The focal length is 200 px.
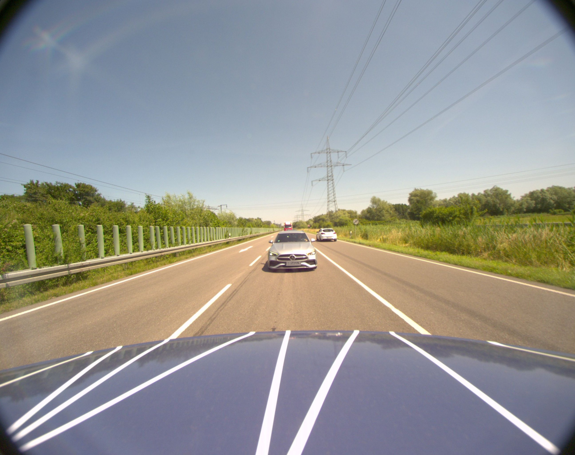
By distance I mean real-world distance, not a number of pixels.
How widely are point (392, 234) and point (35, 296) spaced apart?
19.2m

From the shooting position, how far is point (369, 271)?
7.31m

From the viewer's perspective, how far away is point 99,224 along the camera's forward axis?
395 inches

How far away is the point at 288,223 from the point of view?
6059 centimetres

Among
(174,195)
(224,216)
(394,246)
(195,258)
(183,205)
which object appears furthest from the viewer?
(224,216)

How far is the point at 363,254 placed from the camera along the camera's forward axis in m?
11.7

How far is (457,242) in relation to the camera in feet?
33.0

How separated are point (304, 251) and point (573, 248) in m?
8.85

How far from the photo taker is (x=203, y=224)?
883 inches

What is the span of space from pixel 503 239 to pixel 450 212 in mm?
15284

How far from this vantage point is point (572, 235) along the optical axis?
22.7 ft

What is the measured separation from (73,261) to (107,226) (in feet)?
16.7

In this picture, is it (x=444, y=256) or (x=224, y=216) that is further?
(x=224, y=216)

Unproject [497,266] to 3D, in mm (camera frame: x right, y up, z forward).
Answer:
(7205, -1250, 6965)

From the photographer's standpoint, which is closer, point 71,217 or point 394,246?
point 71,217

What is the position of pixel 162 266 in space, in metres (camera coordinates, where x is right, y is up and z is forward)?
(-6.12, -1.78, 9.83)

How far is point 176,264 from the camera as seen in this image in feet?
35.5

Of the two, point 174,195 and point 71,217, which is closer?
point 71,217

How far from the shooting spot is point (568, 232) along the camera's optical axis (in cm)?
708

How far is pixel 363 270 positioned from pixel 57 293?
9678 millimetres

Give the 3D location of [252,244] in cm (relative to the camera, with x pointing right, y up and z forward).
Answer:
(-409, -164, 2294)

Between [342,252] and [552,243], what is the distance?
27.5 feet

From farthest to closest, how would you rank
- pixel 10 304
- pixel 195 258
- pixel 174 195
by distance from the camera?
pixel 174 195 > pixel 195 258 > pixel 10 304
